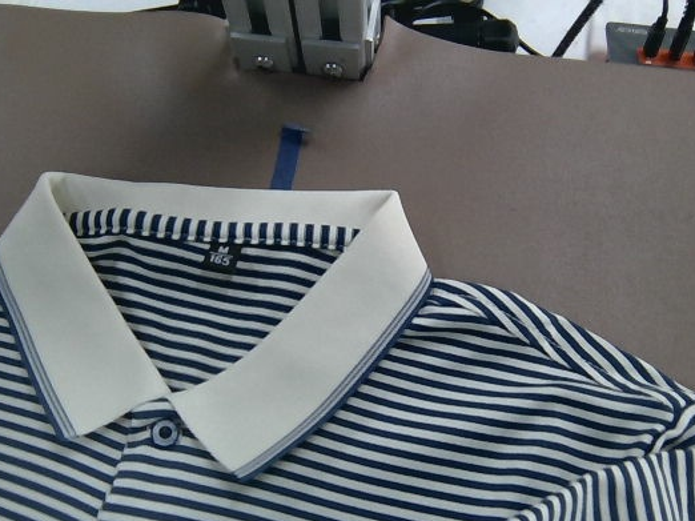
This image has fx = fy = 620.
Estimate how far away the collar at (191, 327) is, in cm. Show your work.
Real size ≈ 16.1 cm
Edge pixels: (11, 318), (394, 338)
Size in the image = √((394 - 11)² + (338 - 318)²) = 384 px
Depth = focal length · real size / size in the image = 620 · 16.1 / 384 = 26.0 cm
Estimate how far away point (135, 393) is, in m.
0.249
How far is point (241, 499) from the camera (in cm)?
23.8
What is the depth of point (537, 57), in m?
0.300
